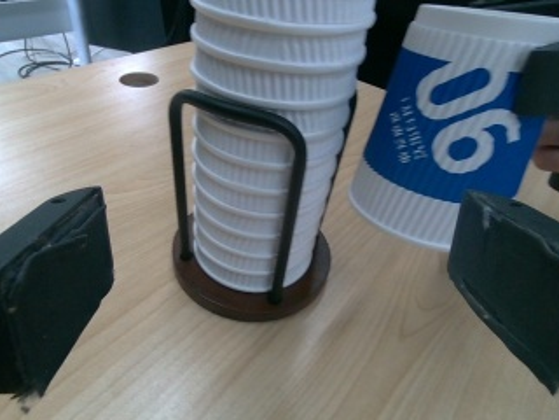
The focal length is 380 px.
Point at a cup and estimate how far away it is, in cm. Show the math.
Position in the image: (451, 123)
Endpoints: (386, 90), (535, 146)
Apparent size = sqrt((535 - 386)^2 + (146 - 90)^2) = 159 px
Real size: about 6.2 cm
Depth = focal length * real size / apparent size = 380 * 6.2 / 159 = 14.8 cm
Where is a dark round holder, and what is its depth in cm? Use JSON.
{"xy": [240, 303], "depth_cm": 22.1}
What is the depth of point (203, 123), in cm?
17.7
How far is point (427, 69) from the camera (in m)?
0.15
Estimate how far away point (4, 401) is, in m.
0.18
